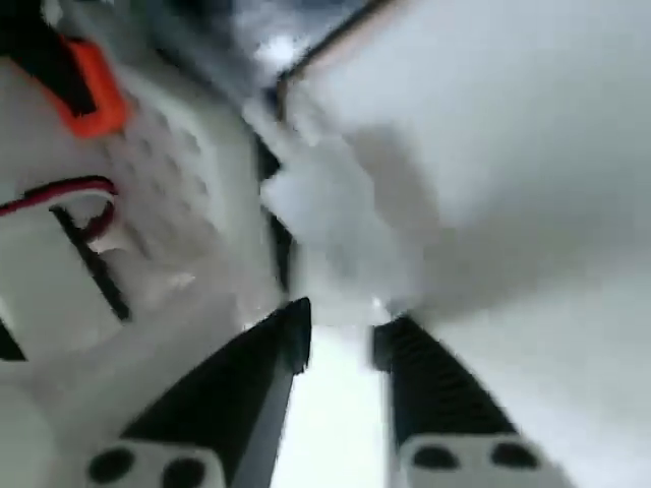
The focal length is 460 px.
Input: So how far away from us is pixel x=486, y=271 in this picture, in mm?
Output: The camera is 120 mm from pixel x=486, y=271.
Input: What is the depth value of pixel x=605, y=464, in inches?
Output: 4.9 in, roughly.
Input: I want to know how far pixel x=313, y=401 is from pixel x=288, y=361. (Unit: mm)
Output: roughly 55 mm
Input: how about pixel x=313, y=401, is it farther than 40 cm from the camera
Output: no
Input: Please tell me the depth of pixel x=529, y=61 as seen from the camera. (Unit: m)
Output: Estimated at 0.096 m.
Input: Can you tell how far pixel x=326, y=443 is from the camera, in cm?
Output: 17.6 cm.
